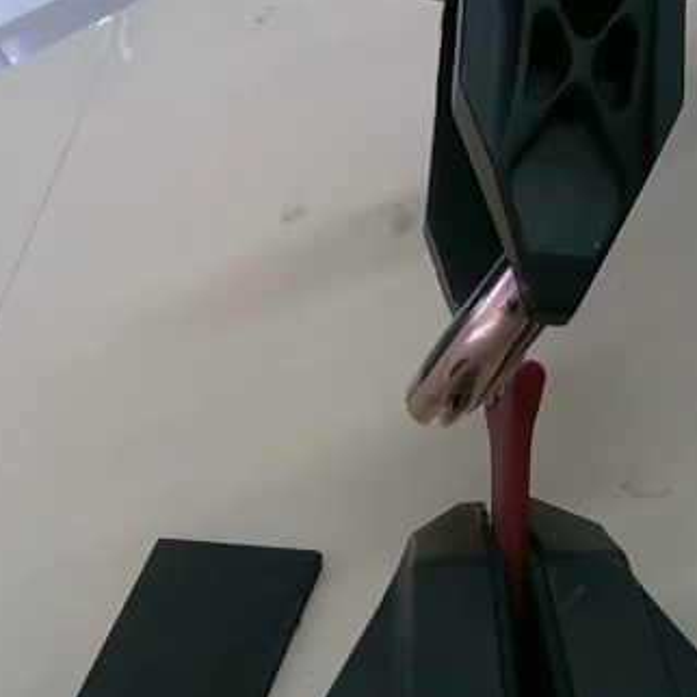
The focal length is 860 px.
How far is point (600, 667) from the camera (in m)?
0.065
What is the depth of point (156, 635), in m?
0.223
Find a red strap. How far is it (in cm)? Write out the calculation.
Location: (509, 457)
Edge pixels: (502, 554), (517, 366)
Size in the image = sqrt((517 - 502)^2 + (554 - 366)^2) = 189 px
True size: about 1.8 cm
Depth = focal length * true size / size in the image = 860 * 1.8 / 189 = 8.2 cm
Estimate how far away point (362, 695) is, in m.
0.068
